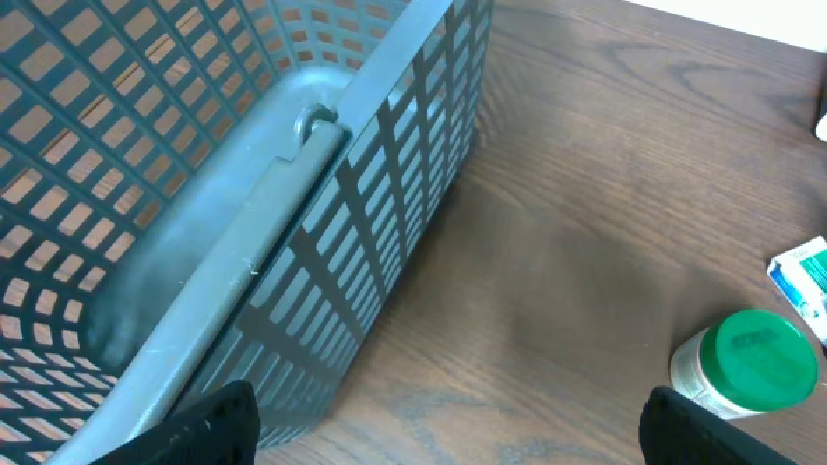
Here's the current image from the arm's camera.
Check whether the green-lidded jar lies right of the TCP. Format: JSON
Answer: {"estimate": true}
